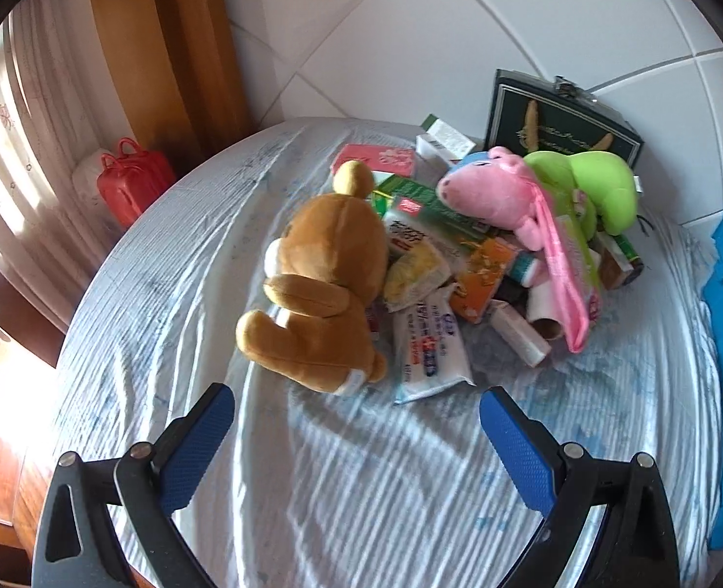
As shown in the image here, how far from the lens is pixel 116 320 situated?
1.062 ft

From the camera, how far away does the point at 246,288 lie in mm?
338

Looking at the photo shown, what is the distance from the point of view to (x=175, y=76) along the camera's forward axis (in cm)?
44.2

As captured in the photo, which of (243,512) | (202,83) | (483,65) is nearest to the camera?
(243,512)

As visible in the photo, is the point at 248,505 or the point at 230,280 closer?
the point at 248,505

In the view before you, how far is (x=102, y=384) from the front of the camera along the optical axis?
26.8 centimetres

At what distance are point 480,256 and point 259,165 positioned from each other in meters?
0.438

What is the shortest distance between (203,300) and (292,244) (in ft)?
0.569

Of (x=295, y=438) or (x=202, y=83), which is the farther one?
(x=202, y=83)

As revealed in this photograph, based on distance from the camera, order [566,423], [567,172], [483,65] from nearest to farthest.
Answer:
[566,423]
[567,172]
[483,65]

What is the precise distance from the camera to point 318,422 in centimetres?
25.0

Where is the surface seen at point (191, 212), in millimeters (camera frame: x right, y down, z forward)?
(-290, -142, 443)

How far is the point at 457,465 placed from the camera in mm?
221

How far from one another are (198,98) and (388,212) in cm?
57.0

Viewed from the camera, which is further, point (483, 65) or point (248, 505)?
point (483, 65)

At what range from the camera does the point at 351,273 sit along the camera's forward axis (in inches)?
8.83

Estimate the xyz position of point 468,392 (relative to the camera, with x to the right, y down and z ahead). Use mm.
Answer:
(101, 92, 259)

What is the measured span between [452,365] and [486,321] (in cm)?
8.9

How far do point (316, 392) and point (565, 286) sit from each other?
0.248m

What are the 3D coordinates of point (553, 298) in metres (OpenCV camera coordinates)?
(0.191, 0.004, 0.256)

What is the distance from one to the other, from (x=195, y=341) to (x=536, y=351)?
0.359 m

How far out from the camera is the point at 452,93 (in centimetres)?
47.2

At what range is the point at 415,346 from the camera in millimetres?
263
